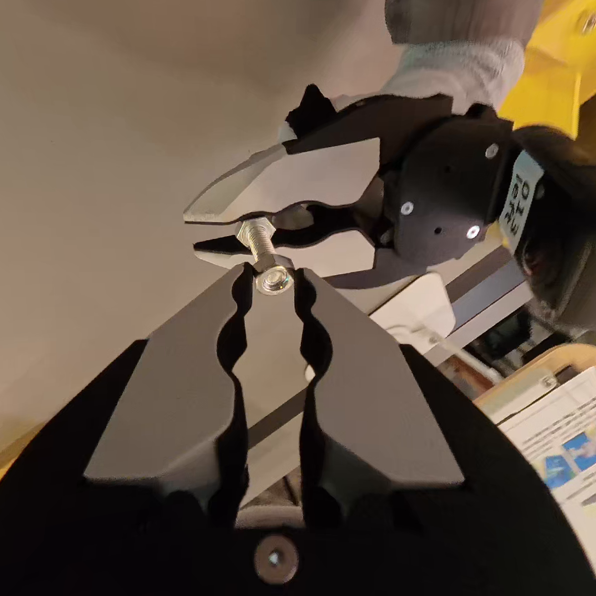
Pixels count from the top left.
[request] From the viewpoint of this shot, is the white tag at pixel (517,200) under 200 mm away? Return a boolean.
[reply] True
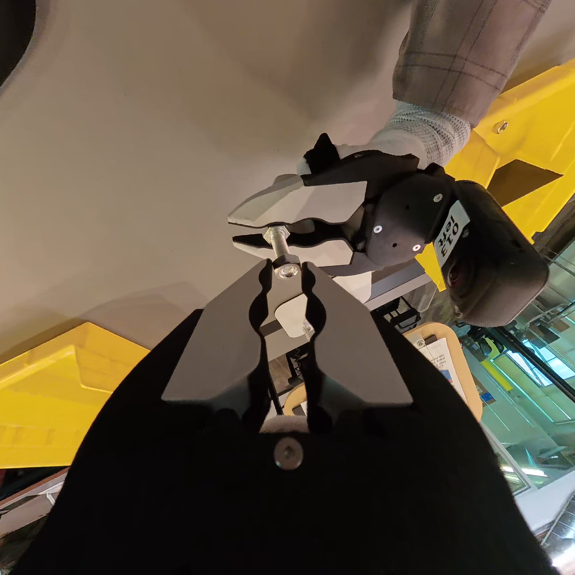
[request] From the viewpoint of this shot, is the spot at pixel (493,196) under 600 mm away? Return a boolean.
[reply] True
